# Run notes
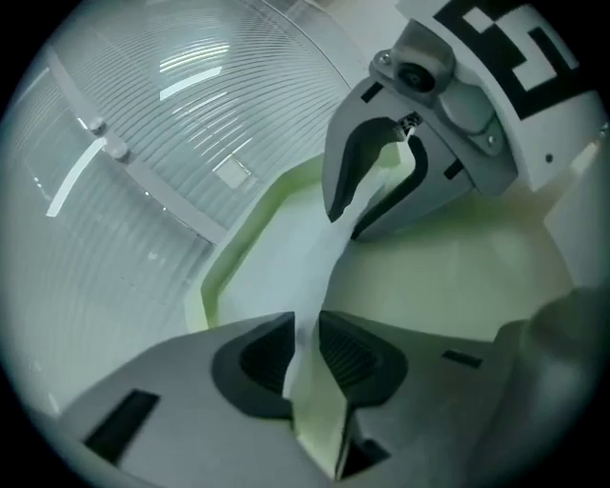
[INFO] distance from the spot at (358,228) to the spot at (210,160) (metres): 0.287
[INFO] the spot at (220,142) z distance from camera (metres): 0.226
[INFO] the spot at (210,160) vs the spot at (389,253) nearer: spot at (389,253)
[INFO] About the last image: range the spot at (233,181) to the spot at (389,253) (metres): 0.292
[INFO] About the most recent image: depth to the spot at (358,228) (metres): 0.124
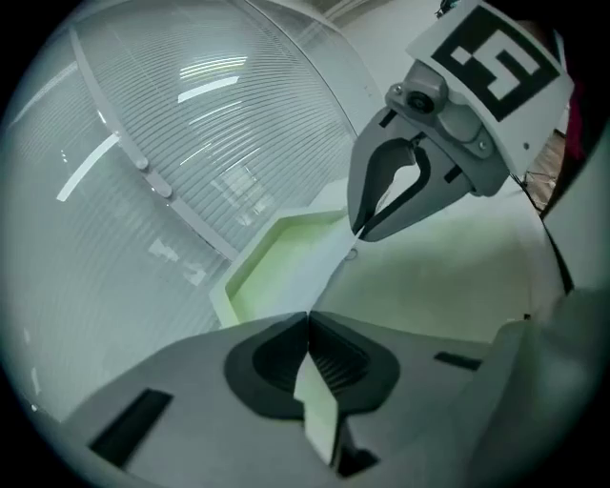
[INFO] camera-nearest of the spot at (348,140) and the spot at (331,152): spot at (331,152)
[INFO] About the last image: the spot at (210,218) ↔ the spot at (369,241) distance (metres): 0.363
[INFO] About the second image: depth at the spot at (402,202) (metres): 0.097
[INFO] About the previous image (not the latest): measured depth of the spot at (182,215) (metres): 0.199
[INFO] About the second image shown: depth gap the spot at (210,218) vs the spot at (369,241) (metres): 0.193
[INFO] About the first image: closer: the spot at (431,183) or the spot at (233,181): spot at (431,183)
